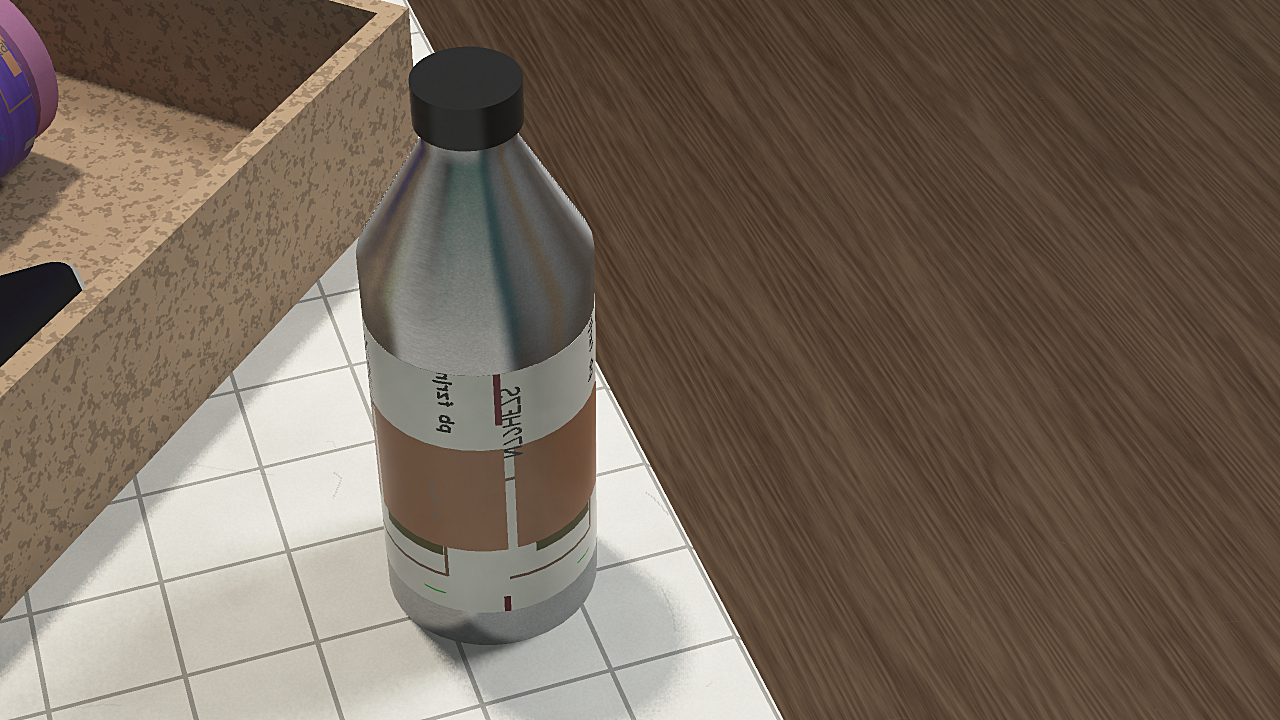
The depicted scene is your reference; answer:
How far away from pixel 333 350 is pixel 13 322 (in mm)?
113

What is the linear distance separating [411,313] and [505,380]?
0.108 feet

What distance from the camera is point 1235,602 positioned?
5.988ft

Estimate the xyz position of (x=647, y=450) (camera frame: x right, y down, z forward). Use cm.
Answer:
(0.7, 8.5, 196.5)

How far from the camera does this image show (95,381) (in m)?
0.660

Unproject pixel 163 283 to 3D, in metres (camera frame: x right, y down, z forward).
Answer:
(-0.156, -0.025, 0.680)

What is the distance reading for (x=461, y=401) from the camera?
0.577 metres

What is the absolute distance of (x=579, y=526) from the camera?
632 mm

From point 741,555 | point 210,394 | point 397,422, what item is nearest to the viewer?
point 397,422

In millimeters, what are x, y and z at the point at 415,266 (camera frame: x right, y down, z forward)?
(-60, -25, 558)

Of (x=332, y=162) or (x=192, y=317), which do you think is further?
(x=332, y=162)

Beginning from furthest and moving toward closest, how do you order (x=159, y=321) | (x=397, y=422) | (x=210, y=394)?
(x=210, y=394), (x=159, y=321), (x=397, y=422)

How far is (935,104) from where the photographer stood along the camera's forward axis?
2405 mm

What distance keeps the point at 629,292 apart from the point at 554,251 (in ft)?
5.175

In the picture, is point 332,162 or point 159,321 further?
point 332,162

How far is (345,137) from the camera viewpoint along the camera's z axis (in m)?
0.765

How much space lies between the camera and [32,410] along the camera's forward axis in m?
0.633

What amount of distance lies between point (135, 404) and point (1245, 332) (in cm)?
161.6

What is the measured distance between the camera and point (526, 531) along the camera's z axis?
0.614 metres

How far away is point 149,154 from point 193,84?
3.6 centimetres

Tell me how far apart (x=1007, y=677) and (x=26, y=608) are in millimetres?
1229

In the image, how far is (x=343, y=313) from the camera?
76.3cm

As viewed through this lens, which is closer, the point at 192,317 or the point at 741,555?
the point at 192,317
